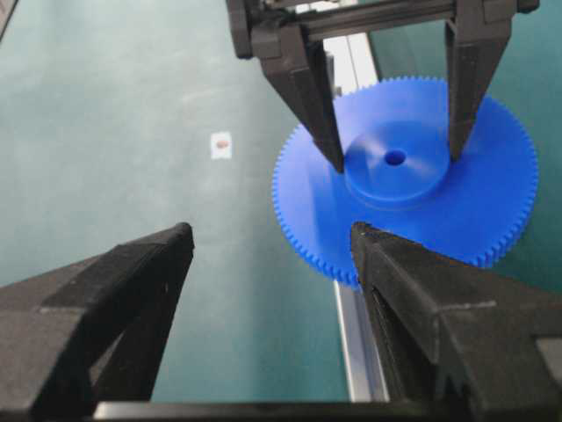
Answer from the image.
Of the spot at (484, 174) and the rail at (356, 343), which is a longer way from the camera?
the rail at (356, 343)
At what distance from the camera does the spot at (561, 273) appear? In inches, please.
14.6 inches
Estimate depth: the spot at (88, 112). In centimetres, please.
53.5 centimetres
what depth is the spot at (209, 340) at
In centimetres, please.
37.8 centimetres
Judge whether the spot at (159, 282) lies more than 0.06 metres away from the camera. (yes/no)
yes
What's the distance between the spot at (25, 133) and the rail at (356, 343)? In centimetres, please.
36.9 centimetres
